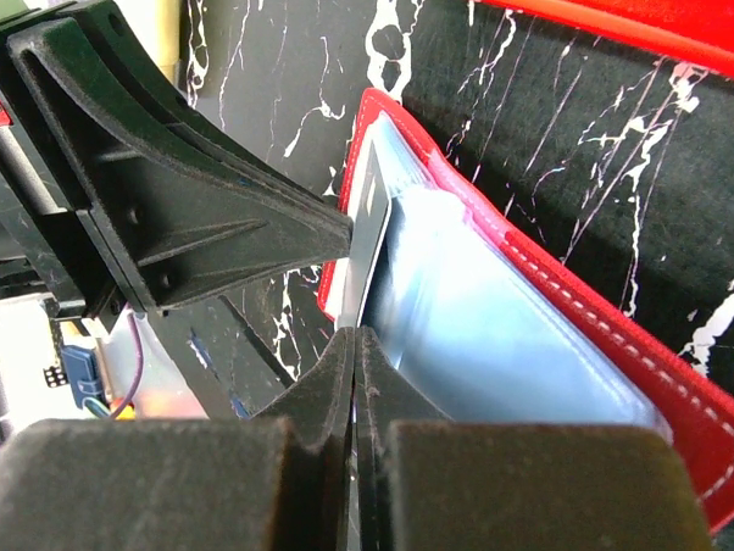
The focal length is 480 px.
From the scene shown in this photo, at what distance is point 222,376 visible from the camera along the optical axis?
1.164ft

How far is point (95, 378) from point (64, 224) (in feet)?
2.14

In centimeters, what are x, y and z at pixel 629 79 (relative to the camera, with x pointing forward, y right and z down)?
(11.4, 6.3, -4.7)

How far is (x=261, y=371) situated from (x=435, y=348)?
204mm

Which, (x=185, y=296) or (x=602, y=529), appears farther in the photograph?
(x=185, y=296)

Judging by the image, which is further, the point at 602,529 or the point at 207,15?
the point at 207,15

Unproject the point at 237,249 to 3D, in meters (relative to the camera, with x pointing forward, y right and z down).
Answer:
(0.181, -0.049, -0.010)

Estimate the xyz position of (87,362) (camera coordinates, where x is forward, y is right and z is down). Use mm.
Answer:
(696, -415, 129)

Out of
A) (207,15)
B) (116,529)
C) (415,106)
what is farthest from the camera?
(207,15)

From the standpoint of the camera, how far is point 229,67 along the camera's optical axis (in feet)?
0.83

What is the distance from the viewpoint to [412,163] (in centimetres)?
13.4

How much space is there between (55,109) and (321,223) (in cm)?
8.8

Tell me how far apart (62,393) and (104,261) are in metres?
2.86

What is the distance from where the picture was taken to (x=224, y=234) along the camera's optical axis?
0.563ft

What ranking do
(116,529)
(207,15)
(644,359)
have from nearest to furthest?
(116,529), (644,359), (207,15)

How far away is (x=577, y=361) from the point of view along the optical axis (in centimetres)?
9.8

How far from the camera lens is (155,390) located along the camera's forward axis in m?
0.51

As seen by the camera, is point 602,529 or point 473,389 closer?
point 602,529

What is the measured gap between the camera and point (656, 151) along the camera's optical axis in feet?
0.37

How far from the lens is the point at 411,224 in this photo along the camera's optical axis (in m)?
0.13

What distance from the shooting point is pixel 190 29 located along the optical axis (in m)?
0.28

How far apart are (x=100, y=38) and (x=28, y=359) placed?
1.02 m

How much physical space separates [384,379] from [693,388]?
5.6 cm
